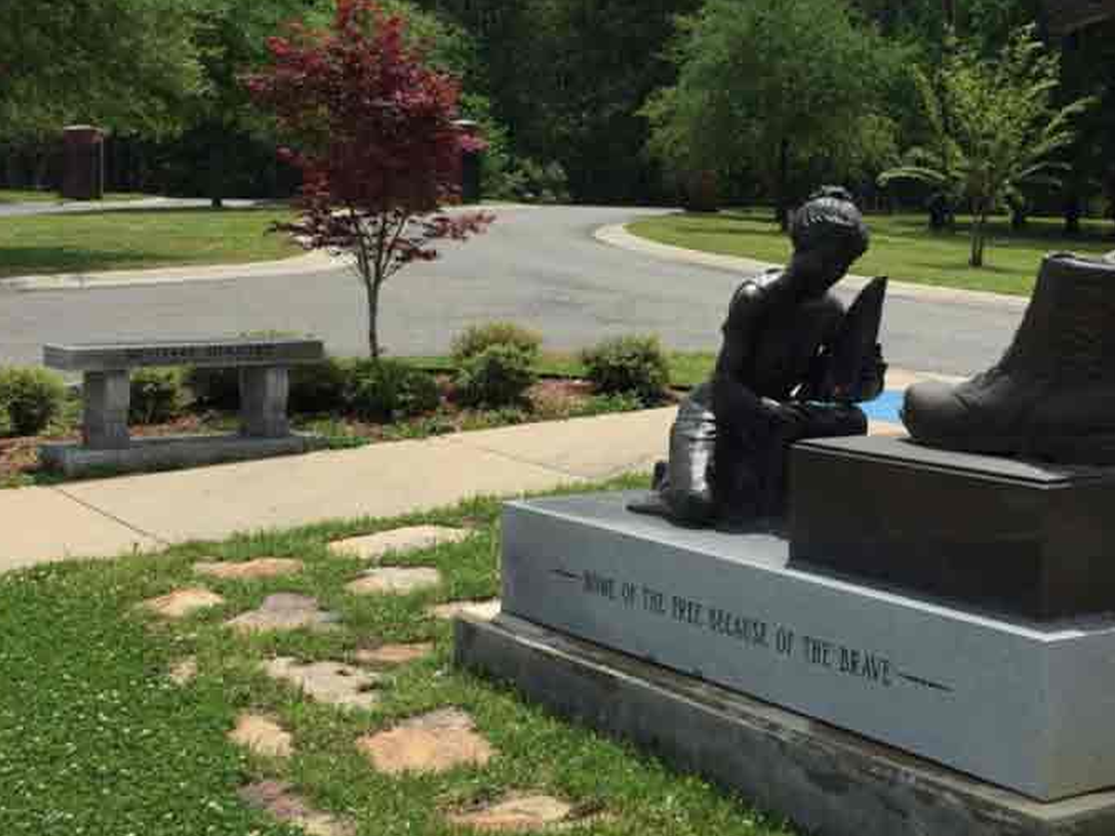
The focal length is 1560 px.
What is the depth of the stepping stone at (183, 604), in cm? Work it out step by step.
Endpoints: (151, 613), (216, 592)
Physical size ≈ 29.9 cm
Size in the image = sqrt((216 - 151)^2 + (613 - 592)^2) = 68 px
Depth = focal length * physical size / size in the image = 1560 * 29.9 / 68 = 685.9 cm
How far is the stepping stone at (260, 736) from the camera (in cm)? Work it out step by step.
Endpoints: (234, 721), (292, 751)
Physical size ≈ 21.5 cm
Size in the image = sqrt((292 - 234)^2 + (751 - 721)^2) = 65 px
Depth = focal length * physical size / size in the image = 1560 * 21.5 / 65 = 516.0 cm
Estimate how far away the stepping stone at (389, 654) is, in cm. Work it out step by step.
Endpoints: (354, 659), (433, 650)
Physical size ≈ 31.5 cm
Size in the image = sqrt((433 - 354)^2 + (659 - 650)^2) = 80 px
Depth = focal length * physical size / size in the image = 1560 * 31.5 / 80 = 614.2 cm
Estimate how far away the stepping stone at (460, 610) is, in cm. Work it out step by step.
Endpoints: (430, 612), (500, 607)
Physical size ≈ 28.1 cm
Size in the image = sqrt((500 - 430)^2 + (612 - 607)^2) = 70 px
Depth = focal length * physical size / size in the image = 1560 * 28.1 / 70 = 626.2 cm
